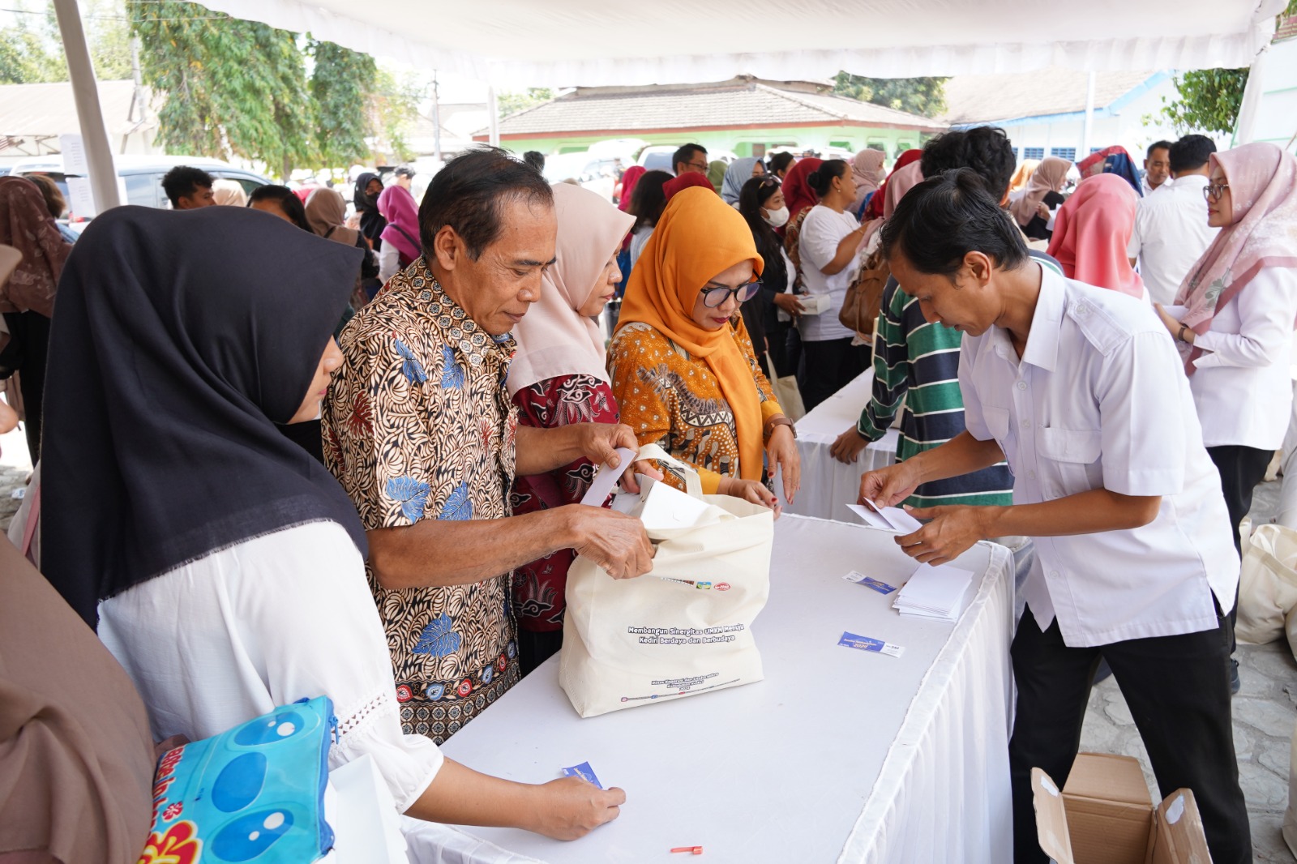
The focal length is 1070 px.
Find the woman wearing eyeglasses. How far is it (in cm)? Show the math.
Position in the image: (702, 354)
Edges: (671, 198), (730, 494)
Size in pixels = sqrt((730 - 671)**2 + (494 - 198)**2) = 302 px
Physical size ~ 68.3 cm
Distance = focal length * physical size / size in pixels = 1070 * 68.3 / 302 = 242.0 cm
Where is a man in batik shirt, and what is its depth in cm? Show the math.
Position in the image: (458, 446)
Edges: (447, 737), (464, 156)
Size in pixels = sqrt((464 - 447)**2 + (737 - 156)**2) = 581 px
Physical size ~ 97.2 cm
Distance = focal length * physical size / size in pixels = 1070 * 97.2 / 581 = 179.0 cm
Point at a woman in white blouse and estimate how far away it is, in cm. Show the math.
Position in the image: (233, 498)
Edges: (94, 224), (410, 814)
Size in pixels = sqrt((410 - 94)**2 + (814 - 224)**2) = 669 px
Physical size ~ 78.1 cm
Distance = focal length * physical size / size in pixels = 1070 * 78.1 / 669 = 124.9 cm
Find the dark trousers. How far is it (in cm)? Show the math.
Position in the image: (1239, 494)
Edges: (1231, 652), (1242, 446)
Size in pixels = sqrt((1242 - 1231)**2 + (652 - 446)**2) = 206 px
Physical size ~ 62.4 cm
Distance = focal length * physical size / size in pixels = 1070 * 62.4 / 206 = 324.1 cm
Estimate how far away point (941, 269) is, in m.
1.95
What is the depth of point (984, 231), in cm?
192.9
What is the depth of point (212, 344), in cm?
124.2
